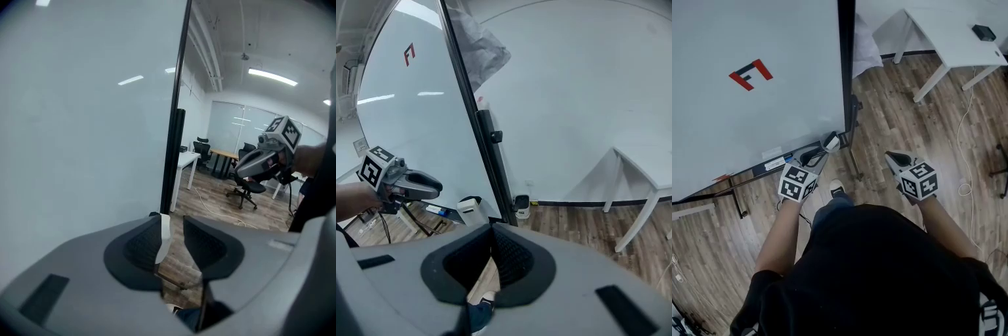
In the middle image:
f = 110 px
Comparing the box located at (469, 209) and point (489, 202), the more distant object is point (489, 202).
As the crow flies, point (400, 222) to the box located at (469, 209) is 248.9 centimetres.
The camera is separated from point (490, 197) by 31.1 centimetres.
